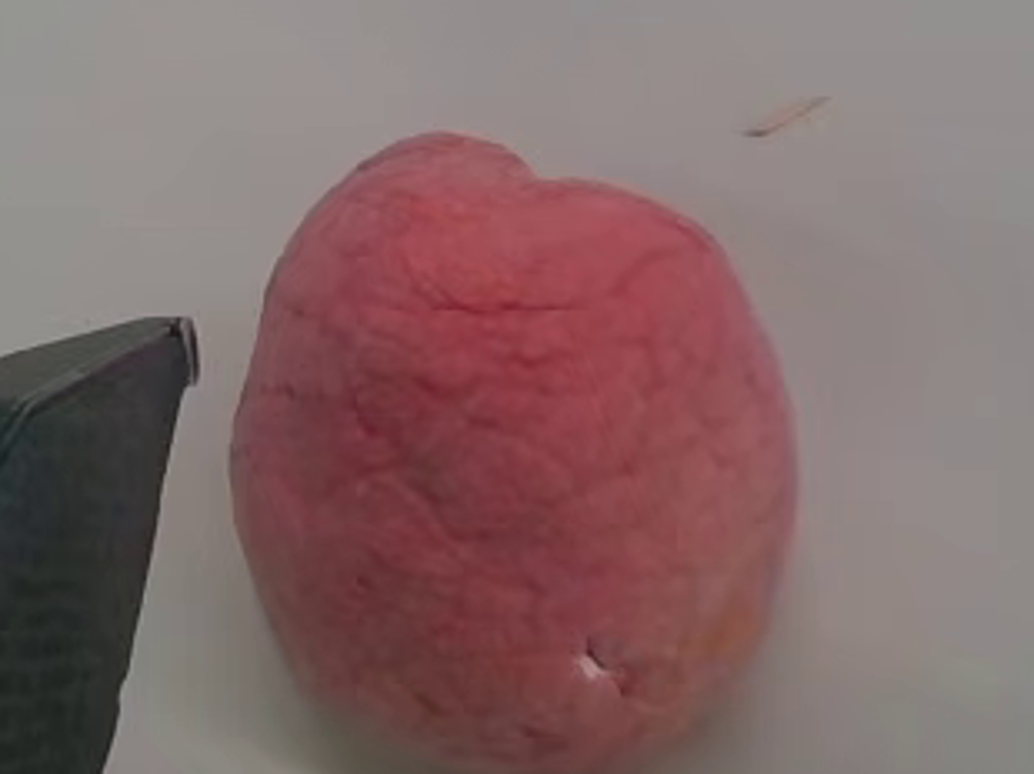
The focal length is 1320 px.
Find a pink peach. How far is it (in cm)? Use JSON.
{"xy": [515, 462], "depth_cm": 11.8}
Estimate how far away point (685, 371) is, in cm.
12.5
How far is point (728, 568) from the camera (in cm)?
12.7
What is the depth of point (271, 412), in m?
0.128
